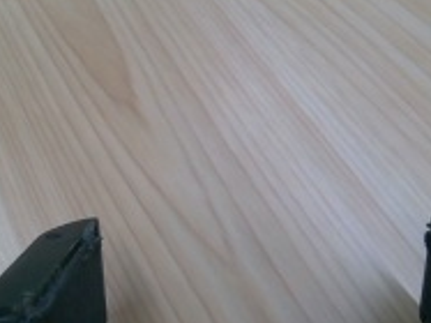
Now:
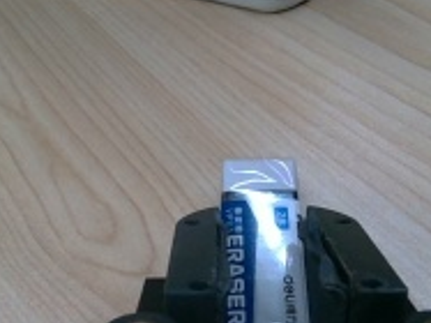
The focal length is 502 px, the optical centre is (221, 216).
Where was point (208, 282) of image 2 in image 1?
on the gripper
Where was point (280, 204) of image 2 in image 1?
moved
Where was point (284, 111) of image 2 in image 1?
out of view
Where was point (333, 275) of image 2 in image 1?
on the gripper
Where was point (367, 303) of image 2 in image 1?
on the gripper
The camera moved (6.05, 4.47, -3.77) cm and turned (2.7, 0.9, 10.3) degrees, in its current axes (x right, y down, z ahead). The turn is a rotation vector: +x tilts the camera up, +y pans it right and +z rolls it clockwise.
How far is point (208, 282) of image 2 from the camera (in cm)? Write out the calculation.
In image 1: it moves with the camera, so can't triangulate
Estimated depth ≈ 7.2 cm
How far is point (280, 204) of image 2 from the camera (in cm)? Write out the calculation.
In image 1: it moved, so can't triangulate
Estimated depth ≈ 9.6 cm
